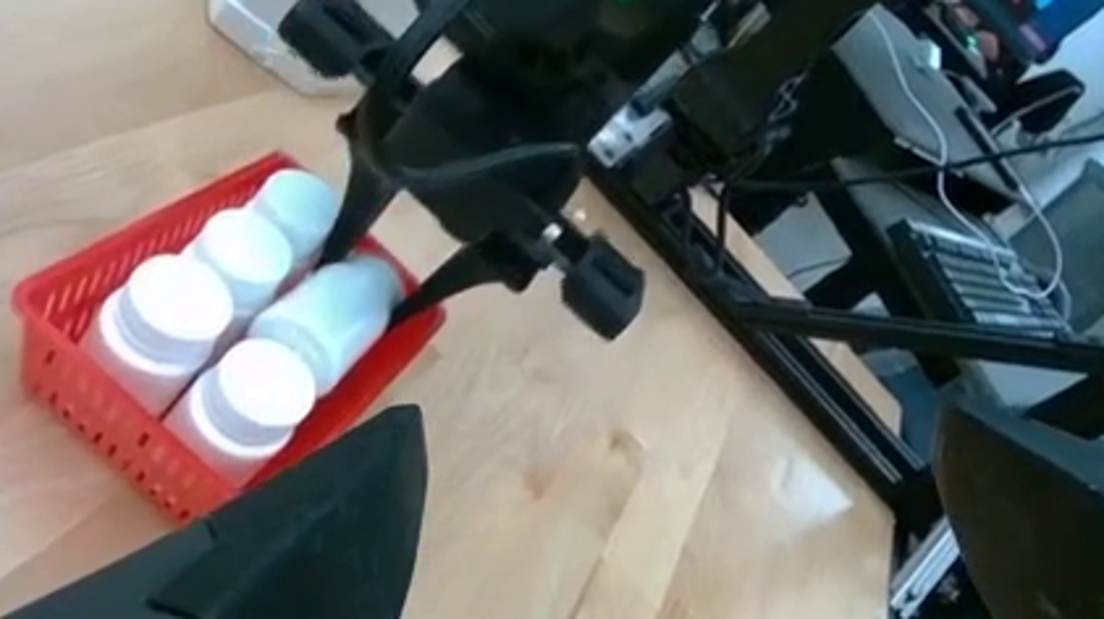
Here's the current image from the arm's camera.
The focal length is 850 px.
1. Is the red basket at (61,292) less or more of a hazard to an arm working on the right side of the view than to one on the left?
less
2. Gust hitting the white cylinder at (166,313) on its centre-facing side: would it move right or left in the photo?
left
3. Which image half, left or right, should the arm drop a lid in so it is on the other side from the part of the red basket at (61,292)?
right
